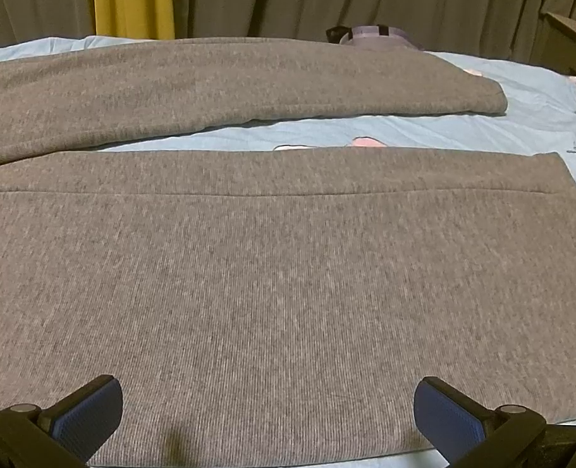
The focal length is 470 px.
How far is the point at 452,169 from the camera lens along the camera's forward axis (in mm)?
358

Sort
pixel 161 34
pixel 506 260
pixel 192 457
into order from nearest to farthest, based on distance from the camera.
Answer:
1. pixel 192 457
2. pixel 506 260
3. pixel 161 34

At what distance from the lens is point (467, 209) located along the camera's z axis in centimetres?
32.1

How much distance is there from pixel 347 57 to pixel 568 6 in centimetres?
110.6

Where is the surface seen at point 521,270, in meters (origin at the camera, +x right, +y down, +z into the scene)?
(0.154, 0.022, 0.282)

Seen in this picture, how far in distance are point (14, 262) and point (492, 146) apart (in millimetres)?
391

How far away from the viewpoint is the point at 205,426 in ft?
0.624

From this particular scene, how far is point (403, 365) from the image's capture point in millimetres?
225

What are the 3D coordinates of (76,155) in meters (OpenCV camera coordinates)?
(-0.156, -0.060, 0.322)

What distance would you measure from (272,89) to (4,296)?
11.70 inches

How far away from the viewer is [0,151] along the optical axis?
0.308 meters

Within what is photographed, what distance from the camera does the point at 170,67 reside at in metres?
0.446

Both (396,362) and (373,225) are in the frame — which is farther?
(373,225)

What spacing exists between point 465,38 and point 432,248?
116.8 centimetres

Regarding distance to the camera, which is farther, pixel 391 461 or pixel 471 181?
pixel 471 181

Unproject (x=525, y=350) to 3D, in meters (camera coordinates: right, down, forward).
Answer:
(0.135, 0.063, 0.237)

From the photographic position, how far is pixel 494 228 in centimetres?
30.9

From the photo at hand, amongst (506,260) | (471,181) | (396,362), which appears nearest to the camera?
(396,362)

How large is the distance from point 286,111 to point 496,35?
112.5cm

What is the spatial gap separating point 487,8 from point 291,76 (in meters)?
1.020

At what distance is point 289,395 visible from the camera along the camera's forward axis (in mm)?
206

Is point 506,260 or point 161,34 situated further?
point 161,34

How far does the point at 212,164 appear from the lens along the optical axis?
330mm
